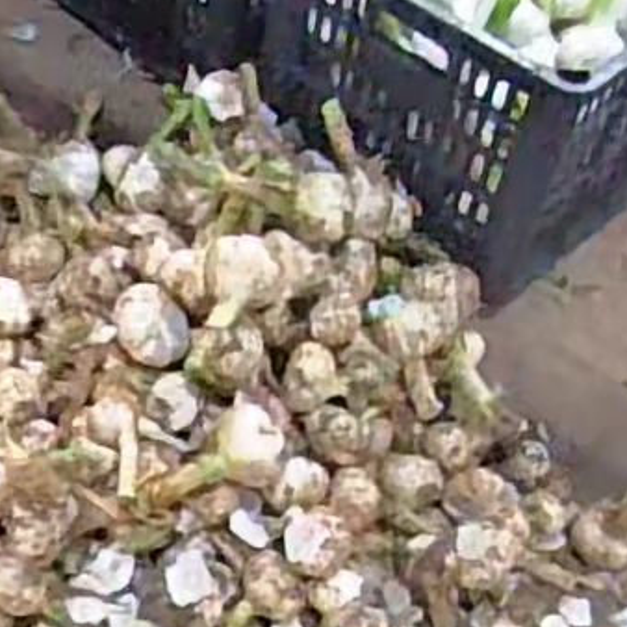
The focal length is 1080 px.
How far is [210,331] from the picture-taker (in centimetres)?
76.0

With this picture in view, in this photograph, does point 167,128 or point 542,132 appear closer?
point 542,132

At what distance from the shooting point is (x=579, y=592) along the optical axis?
0.890 m

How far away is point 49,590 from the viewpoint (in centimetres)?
75.9

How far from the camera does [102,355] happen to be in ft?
2.747

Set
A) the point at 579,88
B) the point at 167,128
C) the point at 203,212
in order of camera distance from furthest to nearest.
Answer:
the point at 167,128, the point at 203,212, the point at 579,88

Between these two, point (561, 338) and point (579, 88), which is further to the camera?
point (561, 338)

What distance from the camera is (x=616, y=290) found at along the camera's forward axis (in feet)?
3.169

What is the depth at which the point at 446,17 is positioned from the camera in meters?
0.822

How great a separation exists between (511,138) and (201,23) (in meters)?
0.330

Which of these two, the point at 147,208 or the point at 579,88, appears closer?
the point at 579,88

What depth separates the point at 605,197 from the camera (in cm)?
100.4

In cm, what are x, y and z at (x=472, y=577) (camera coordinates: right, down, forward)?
(12.1, 20.2, 81.9)

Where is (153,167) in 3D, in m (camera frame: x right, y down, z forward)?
(-0.138, -0.124, 0.931)

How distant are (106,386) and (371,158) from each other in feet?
1.015

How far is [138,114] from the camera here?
1.056 m

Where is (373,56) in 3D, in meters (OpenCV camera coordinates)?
(0.046, -0.204, 0.893)

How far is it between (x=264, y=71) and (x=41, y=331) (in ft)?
0.998

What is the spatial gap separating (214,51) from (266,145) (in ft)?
0.446

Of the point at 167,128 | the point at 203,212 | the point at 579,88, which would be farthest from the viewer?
the point at 167,128

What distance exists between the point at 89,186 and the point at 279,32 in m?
0.213

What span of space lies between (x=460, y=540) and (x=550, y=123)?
318mm

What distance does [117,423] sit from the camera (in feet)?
2.581
